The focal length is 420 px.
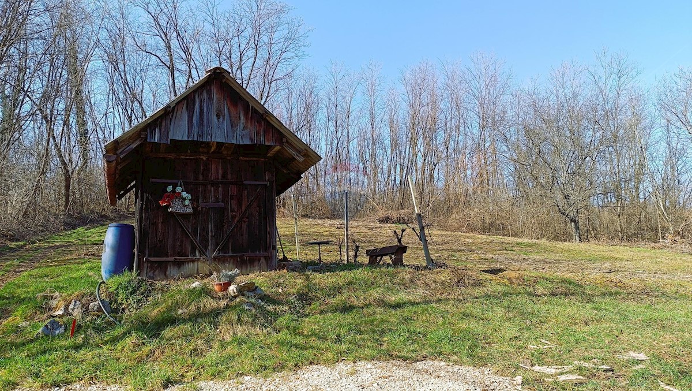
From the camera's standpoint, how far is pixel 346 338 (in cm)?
552

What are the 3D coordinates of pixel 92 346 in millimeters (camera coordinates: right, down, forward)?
(-3216, 1917, 5332)

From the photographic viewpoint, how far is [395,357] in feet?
16.2

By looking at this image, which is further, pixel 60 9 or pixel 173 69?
pixel 173 69

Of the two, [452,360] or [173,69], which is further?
[173,69]

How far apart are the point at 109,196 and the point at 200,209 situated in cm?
294

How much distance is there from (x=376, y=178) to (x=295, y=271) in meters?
25.0

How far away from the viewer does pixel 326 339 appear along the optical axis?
18.1ft

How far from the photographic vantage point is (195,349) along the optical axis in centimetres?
521

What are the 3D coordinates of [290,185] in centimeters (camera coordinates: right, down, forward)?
(-148, -28, 1116)

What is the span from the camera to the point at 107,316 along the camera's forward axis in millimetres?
6039

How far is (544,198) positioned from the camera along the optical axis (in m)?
24.0

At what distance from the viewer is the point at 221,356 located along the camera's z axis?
4969mm

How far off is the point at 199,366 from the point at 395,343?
7.78 ft

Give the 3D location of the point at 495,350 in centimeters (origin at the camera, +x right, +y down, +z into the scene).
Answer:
(181, 189, 511)

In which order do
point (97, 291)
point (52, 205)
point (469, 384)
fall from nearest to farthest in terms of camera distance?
point (469, 384) → point (97, 291) → point (52, 205)

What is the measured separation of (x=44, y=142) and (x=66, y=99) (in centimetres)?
264

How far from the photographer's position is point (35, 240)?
1576 centimetres

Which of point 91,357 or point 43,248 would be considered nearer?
point 91,357

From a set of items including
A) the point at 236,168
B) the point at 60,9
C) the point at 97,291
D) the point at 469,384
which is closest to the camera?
the point at 469,384

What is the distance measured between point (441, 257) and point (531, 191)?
12849mm

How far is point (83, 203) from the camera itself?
24719 mm

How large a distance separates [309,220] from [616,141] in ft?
61.8
